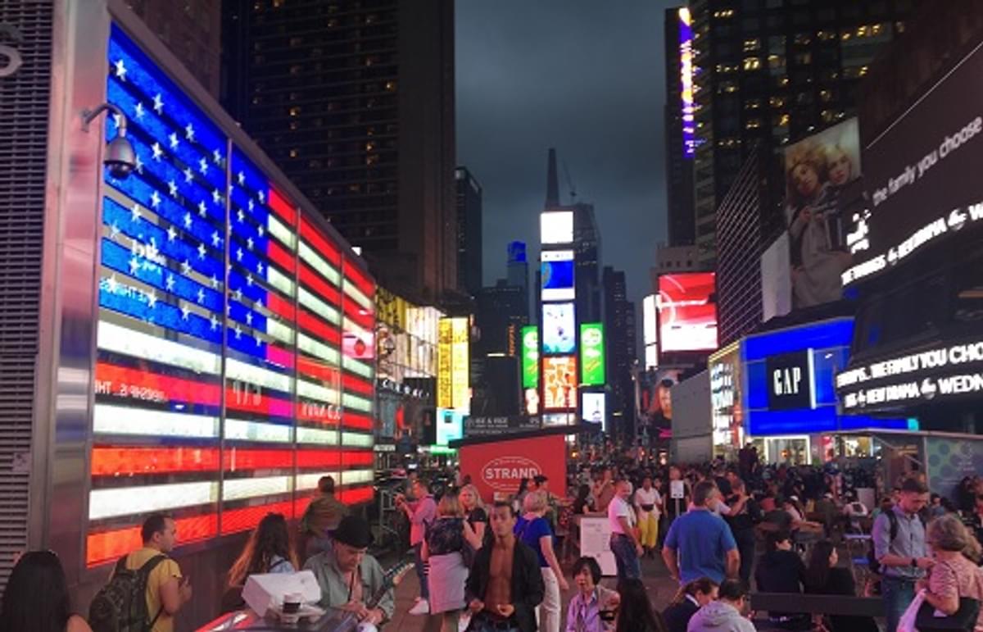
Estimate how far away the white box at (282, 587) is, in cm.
402.0
